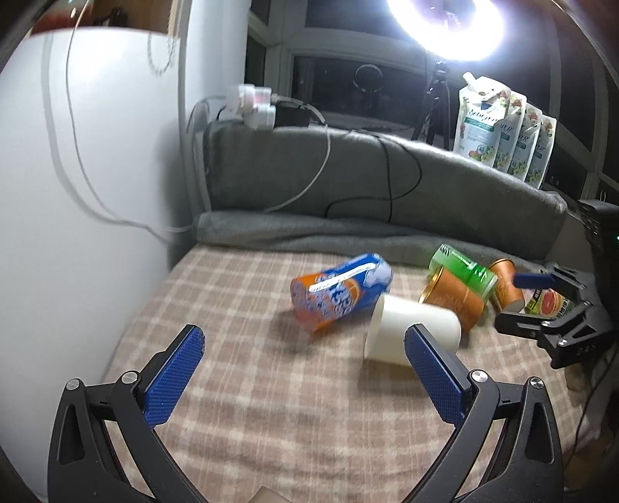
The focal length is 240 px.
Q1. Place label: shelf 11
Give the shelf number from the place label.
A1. shelf 11

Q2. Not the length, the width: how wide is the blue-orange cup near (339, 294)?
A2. The blue-orange cup near (339, 294): about 2.2 in.

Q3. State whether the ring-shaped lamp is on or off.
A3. on

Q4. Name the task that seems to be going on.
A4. picking up cylindrical objects

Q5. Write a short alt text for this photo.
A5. A gripper reaches over a checked cloth towards a group of colourful cylindrical objects, with a bright light behind them.

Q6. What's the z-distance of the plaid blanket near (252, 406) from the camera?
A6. 7.5 in from the camera.

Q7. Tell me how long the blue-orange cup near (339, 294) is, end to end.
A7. I'd say 5.1 in.

